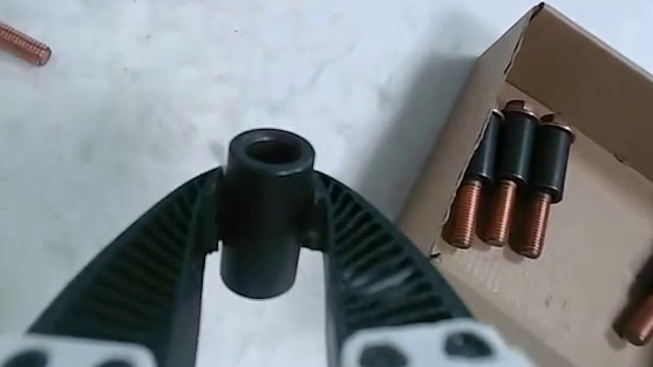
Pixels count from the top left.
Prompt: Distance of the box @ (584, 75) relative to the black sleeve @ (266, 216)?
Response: 207 mm.

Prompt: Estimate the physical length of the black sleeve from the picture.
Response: 41 mm.

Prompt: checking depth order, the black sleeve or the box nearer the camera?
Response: The black sleeve.

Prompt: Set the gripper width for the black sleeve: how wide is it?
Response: 26 mm.

